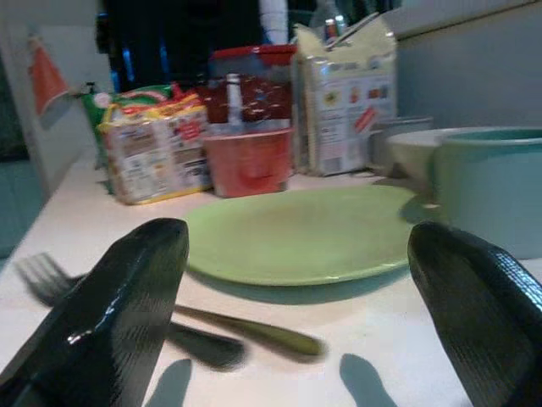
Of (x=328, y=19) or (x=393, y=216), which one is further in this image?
(x=328, y=19)

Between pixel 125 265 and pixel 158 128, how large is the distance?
17.27 inches

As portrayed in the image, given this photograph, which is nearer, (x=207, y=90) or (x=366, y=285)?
(x=366, y=285)

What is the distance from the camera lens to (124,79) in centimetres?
61.3

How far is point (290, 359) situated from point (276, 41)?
2.235ft

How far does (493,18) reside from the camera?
17.10 inches

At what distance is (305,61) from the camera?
50.2 centimetres

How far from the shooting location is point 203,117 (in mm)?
508

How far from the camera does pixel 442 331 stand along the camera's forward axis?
0.280ft

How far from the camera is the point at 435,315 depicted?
0.088m

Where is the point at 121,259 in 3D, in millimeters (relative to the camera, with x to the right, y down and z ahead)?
(-32, 12, 71)

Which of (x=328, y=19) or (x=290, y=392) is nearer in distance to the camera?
(x=290, y=392)

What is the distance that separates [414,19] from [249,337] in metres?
0.519

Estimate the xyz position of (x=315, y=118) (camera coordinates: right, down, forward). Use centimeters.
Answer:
(6.2, -12.7, 51.6)

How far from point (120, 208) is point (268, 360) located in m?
0.378

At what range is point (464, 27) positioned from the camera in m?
0.467

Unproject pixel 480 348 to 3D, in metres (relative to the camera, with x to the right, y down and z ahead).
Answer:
(0.043, 0.030, 0.071)

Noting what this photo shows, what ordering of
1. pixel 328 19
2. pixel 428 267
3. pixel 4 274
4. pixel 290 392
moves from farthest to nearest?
pixel 328 19 > pixel 4 274 > pixel 290 392 > pixel 428 267

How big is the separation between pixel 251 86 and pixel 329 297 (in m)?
0.408

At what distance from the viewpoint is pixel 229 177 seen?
0.452 m

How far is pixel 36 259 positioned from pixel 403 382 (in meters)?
0.317

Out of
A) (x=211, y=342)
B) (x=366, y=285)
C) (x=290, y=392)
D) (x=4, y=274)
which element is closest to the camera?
(x=290, y=392)

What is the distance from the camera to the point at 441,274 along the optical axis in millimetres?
84
